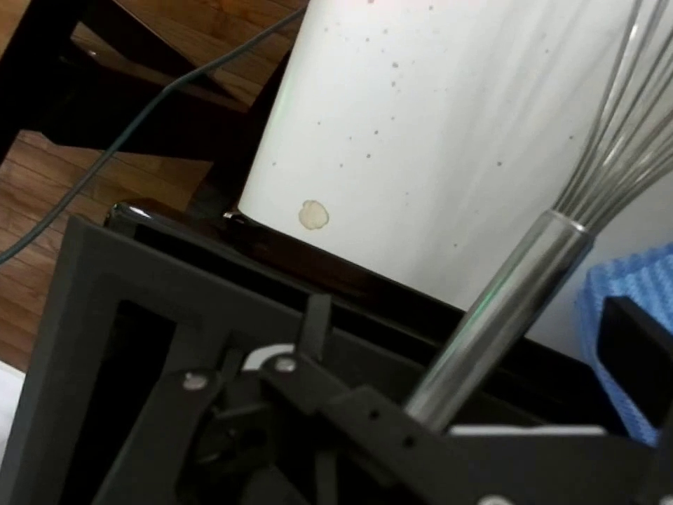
3D dist the spot at pixel (490,207) to the spot at pixel (186,220) - 0.142 m
the spot at pixel (153,164) depth - 1.231 m
range to the spot at pixel (243,392) - 0.115 m
farther item, the spot at pixel (641,460) vs the spot at pixel (186,220) - the spot at pixel (186,220)
depth to the spot at pixel (537,290) - 0.150 m
the spot at pixel (153,164) → the spot at pixel (641,460) length - 1.263 m
depth reading for the spot at pixel (490,207) - 0.200 m
